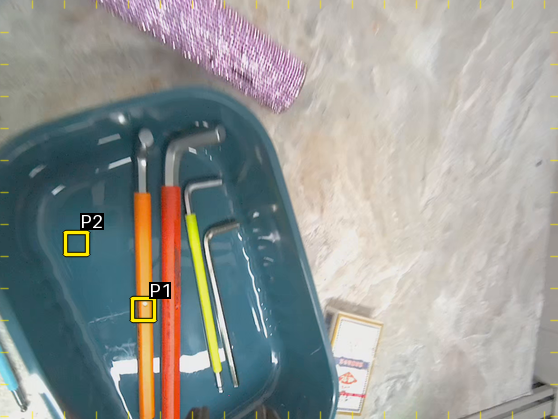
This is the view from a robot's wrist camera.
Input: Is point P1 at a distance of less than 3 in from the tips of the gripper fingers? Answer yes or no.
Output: no
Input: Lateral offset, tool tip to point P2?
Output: 4.3 in left
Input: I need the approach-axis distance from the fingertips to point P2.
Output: 4.7 in
